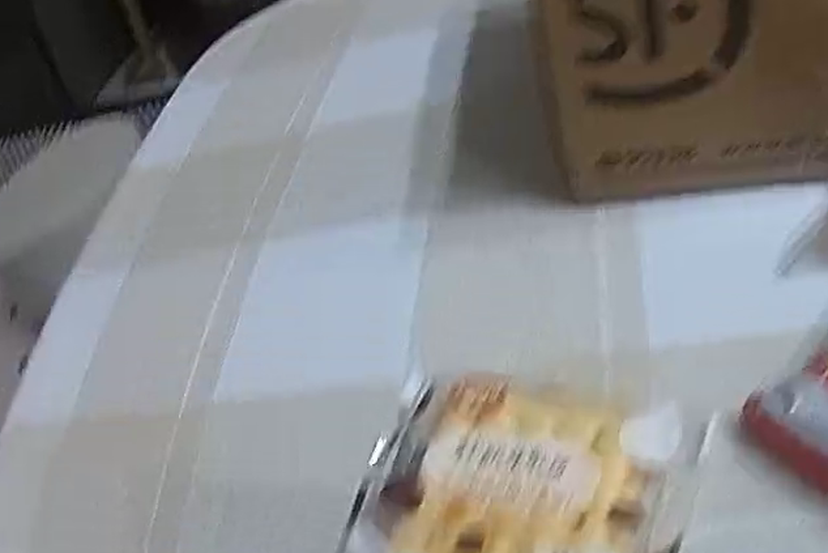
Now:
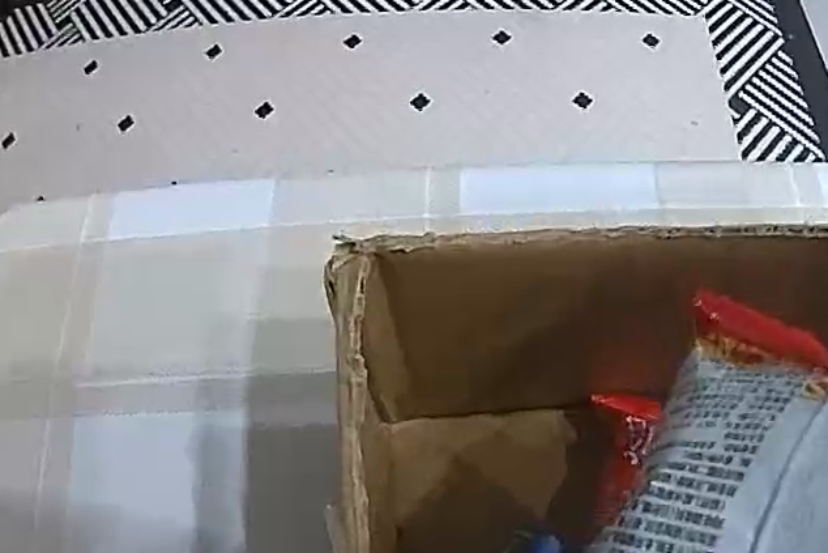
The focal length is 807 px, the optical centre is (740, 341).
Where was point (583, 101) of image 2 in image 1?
hidden
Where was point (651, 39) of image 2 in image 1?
hidden
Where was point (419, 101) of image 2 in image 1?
hidden
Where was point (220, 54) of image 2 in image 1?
hidden
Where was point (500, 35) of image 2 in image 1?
hidden
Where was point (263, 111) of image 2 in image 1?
hidden
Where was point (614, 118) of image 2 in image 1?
hidden
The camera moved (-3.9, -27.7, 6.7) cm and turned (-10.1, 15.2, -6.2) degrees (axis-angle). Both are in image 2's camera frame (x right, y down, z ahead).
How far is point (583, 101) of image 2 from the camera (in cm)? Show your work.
Match in image 1: hidden, so can't triangulate
Depth: about 94.7 cm
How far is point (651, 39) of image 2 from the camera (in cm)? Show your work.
Match in image 1: hidden, so can't triangulate
Depth: about 102.9 cm
